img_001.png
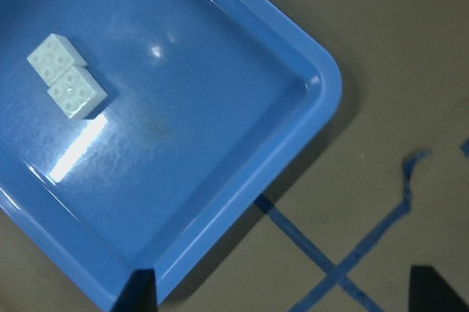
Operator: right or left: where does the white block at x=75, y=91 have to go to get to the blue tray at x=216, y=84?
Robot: right
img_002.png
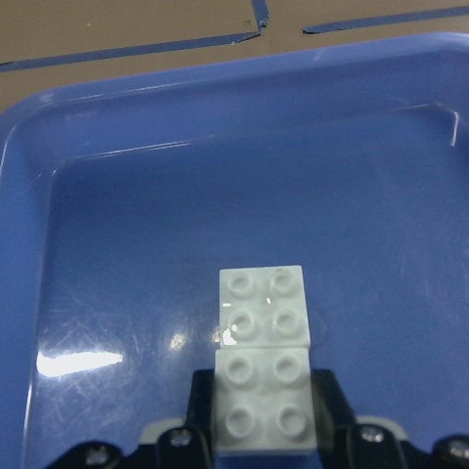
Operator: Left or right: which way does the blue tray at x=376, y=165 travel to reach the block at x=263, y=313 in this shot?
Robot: left
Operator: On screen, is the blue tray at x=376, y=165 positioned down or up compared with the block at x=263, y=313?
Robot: up
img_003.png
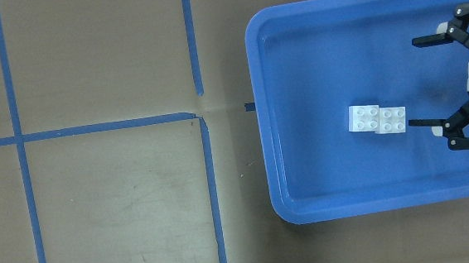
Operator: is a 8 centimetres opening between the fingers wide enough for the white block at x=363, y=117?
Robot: yep
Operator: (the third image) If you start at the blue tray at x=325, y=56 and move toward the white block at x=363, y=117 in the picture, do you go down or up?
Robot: down
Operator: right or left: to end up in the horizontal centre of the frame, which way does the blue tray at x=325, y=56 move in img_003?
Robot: left
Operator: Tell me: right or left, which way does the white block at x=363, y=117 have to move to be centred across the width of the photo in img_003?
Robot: left
